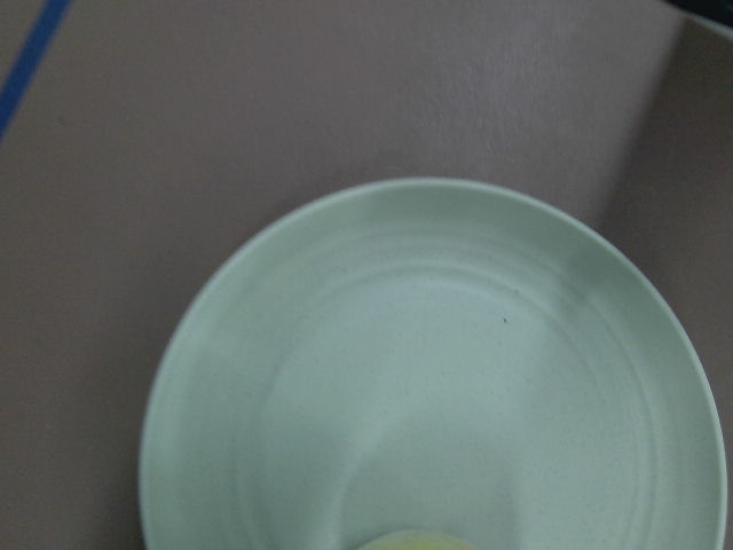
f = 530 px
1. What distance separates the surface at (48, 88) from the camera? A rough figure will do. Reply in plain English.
The distance from the camera to the surface at (48, 88) is 23 centimeters.
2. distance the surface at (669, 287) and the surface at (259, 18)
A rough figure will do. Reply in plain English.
Taking depth into account, the surface at (669, 287) and the surface at (259, 18) are 22 centimeters apart.
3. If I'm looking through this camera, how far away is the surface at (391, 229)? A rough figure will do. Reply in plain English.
From the look of it, the surface at (391, 229) is 22 centimeters from the camera.
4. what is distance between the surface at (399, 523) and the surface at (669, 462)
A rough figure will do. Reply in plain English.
distance from the surface at (399, 523) to the surface at (669, 462) is roughly 12 centimeters
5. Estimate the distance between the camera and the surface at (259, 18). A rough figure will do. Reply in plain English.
From the lens, the surface at (259, 18) is about 24 centimeters away.
